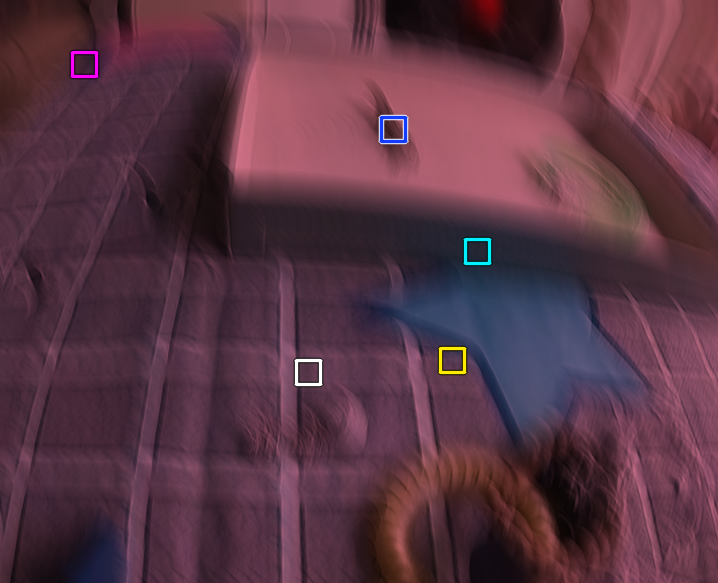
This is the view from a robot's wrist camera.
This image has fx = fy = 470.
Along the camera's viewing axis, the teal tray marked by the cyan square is 0.18 m out.
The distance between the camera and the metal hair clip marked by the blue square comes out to 0.26 m.
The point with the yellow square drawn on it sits 0.16 m from the camera.
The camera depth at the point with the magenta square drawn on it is 0.33 m.
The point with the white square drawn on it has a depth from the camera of 0.15 m.
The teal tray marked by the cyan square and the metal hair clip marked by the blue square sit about 0.11 m from each other.
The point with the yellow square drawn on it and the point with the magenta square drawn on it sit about 0.39 m from each other.
